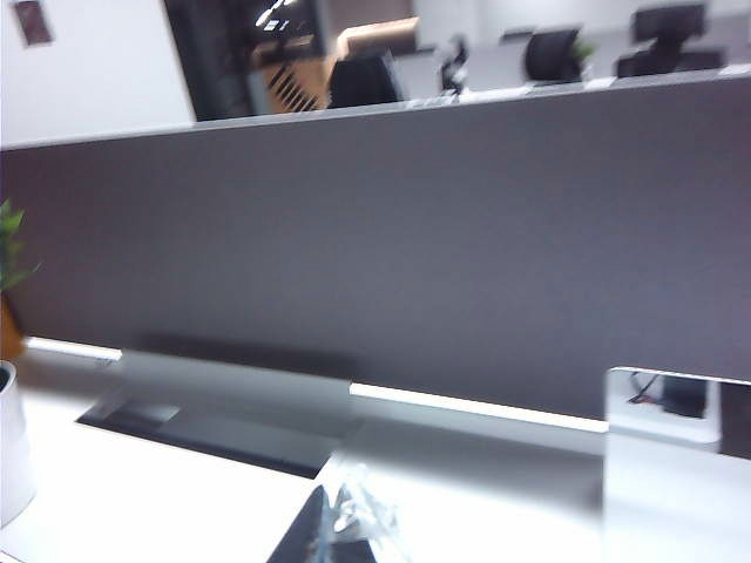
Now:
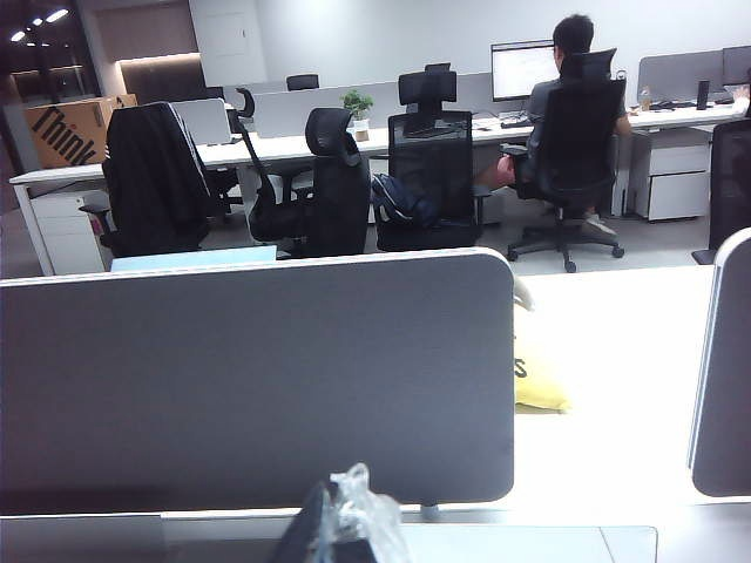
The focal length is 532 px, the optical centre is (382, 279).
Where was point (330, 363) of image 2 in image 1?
[554, 228]
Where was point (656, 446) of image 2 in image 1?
out of view
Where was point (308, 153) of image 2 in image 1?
hidden
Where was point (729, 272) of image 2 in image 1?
out of view
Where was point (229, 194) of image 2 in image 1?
hidden
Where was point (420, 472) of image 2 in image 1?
hidden
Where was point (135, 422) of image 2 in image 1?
[334, 283]
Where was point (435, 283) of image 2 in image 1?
[721, 116]
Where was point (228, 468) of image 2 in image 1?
[421, 347]
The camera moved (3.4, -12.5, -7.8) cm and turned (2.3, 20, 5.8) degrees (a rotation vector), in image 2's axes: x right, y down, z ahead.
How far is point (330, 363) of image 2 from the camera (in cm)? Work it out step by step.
Same point in image 1: (554, 228)
Lens distortion: small
Corrected for the turn = (554, 228) rotated by (-2.3, -20, -5.8) degrees = (358, 244)
Shift in y = 244 - 363 = -119 px
Pixels from centre = 244 - 279 = -35 px
Depth = (focal length · move down - pixels from centre · move ahead) / shift = (532 · (-12.5) - (-35) · (-7.8)) / (-119) = (-6650 - 273) / (-119) = -6923 / (-119) = 58.2 cm
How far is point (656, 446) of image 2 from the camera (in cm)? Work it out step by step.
Same point in image 1: out of view, so can't triangulate
Depth by eye ≈ 73.2 cm
